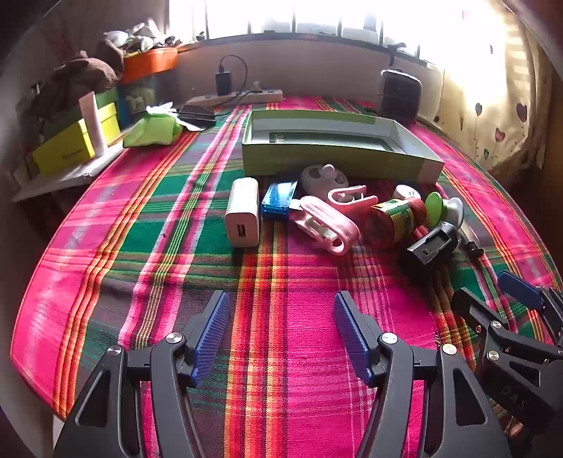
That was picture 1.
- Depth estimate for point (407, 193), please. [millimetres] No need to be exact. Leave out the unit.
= 173
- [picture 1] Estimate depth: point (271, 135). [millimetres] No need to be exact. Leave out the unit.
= 289
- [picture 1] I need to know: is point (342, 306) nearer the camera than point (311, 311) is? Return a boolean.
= true
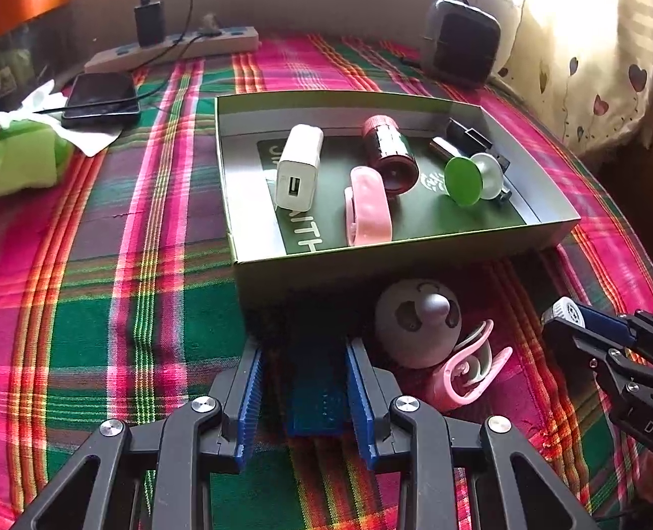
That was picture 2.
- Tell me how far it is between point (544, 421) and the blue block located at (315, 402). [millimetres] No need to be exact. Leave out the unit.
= 127
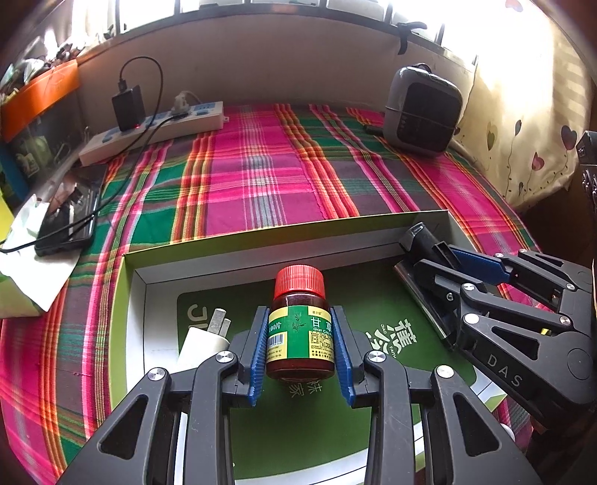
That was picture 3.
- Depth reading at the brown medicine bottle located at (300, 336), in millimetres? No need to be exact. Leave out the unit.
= 93
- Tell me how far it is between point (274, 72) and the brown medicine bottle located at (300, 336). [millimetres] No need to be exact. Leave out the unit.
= 453
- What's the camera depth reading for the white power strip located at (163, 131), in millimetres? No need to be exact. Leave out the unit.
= 252
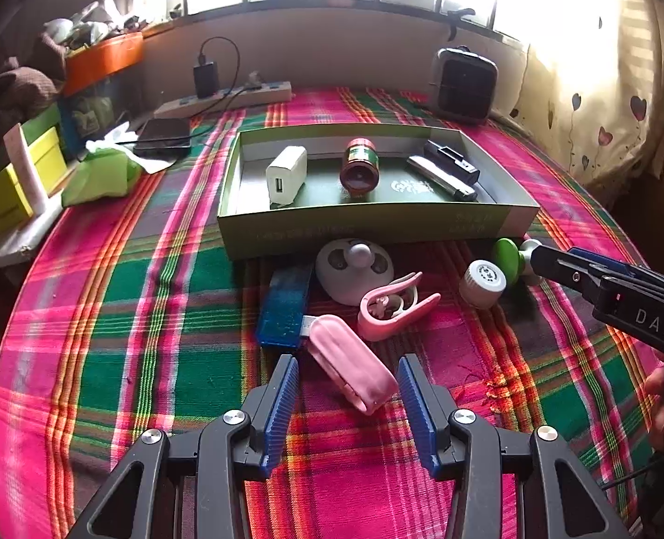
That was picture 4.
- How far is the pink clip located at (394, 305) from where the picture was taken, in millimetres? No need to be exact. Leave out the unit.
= 145
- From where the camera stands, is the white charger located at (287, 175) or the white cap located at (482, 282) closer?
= white cap
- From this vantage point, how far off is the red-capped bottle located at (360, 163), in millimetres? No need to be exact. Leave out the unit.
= 208
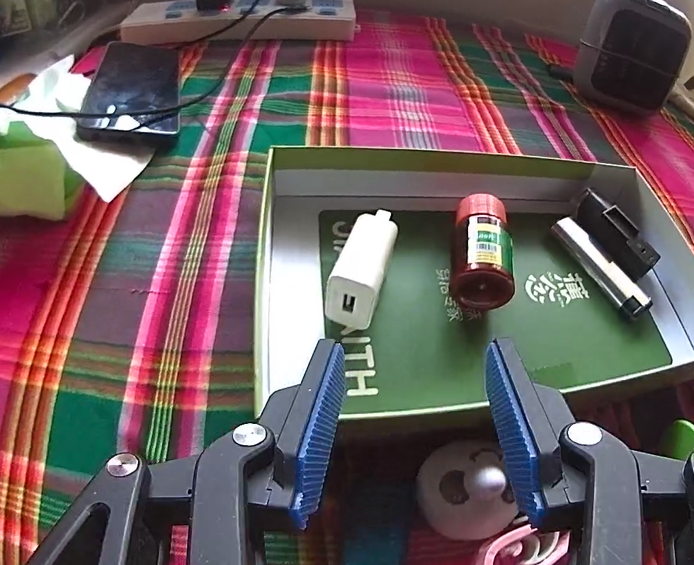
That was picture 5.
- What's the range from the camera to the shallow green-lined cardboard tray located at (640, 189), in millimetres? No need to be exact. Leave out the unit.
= 238
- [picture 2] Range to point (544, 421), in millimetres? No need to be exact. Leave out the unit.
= 120
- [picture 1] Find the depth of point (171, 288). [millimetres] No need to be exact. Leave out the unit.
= 128
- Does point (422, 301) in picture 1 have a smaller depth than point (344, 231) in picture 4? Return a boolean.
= true
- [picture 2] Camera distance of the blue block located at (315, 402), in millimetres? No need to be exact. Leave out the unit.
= 108
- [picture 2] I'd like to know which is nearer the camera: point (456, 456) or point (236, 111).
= point (456, 456)
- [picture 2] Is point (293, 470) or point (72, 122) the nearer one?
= point (293, 470)
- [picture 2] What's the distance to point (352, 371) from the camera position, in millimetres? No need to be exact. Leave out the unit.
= 96
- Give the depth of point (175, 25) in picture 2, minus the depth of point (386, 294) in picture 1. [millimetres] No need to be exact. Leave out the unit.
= 247
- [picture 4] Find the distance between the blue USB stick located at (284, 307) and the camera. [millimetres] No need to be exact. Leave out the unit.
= 141
